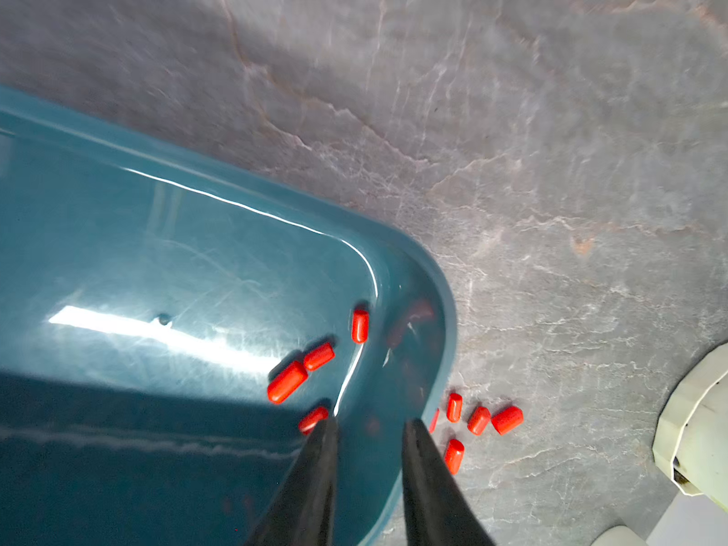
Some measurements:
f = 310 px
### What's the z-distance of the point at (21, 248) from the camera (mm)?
132 mm

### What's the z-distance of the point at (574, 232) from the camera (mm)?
210 mm

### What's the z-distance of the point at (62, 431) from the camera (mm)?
154 mm

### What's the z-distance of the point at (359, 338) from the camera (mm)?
178 mm

